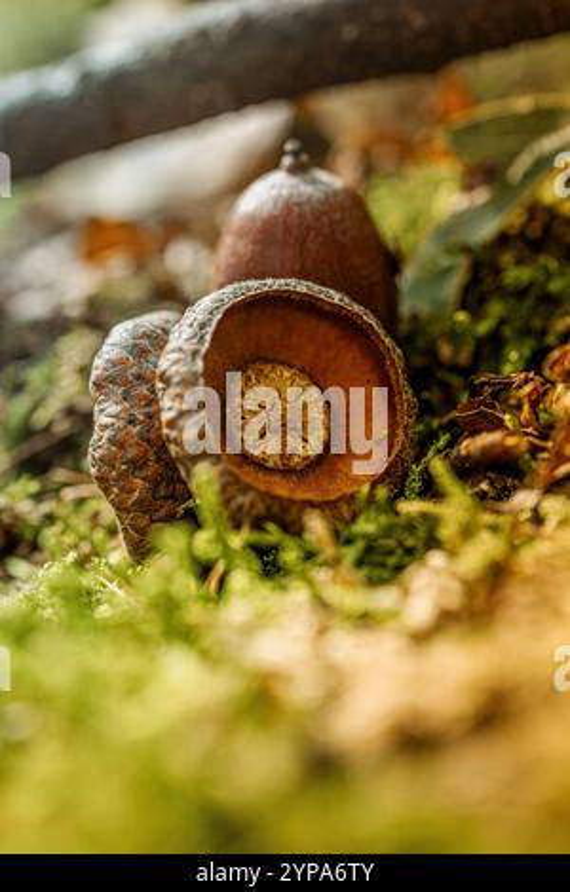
Question: Based on this photo, what's the distance between the brown acorn seen at (x=289, y=367) and the surface at (x=529, y=541), in centimeters?
Answer: ~2.1 centimetres

Question: Estimate the distance that separates the surface at (x=139, y=746) and the surface at (x=335, y=473). (in centimeters)
Answer: ~2.7 centimetres

Question: depth from camera for the brown acorn seen at (x=289, y=367)
(in centimeters)
Answer: ~9.2 centimetres

Question: Guess how far the surface at (x=335, y=473) is from the lens. (in centimeters)
Answer: ~8.9 centimetres

Question: Could you estimate how far the surface at (x=529, y=541) is from the camera, in centimeters?
Answer: ~7.9 centimetres

